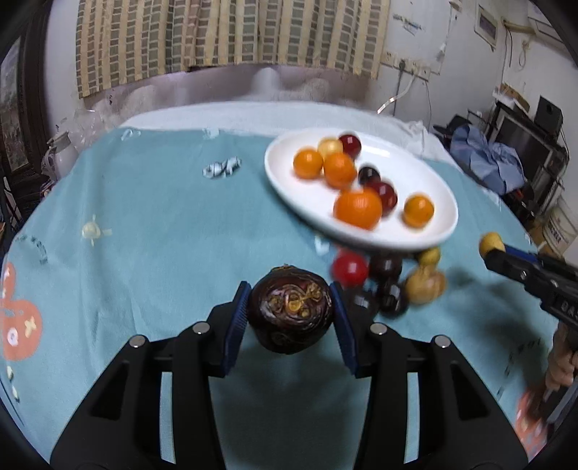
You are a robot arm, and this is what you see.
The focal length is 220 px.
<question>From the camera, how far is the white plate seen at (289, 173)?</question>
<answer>The white plate seen at (289, 173) lies at roughly 26.9 centimeters from the camera.</answer>
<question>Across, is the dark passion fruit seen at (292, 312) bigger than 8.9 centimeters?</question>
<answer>no</answer>
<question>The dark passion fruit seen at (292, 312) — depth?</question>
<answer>Seen from the camera, the dark passion fruit seen at (292, 312) lies at a depth of 9.5 centimeters.</answer>
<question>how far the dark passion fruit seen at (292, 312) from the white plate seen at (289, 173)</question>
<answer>Measured in 3D, the distance from the dark passion fruit seen at (292, 312) to the white plate seen at (289, 173) is 20.3 centimeters.</answer>
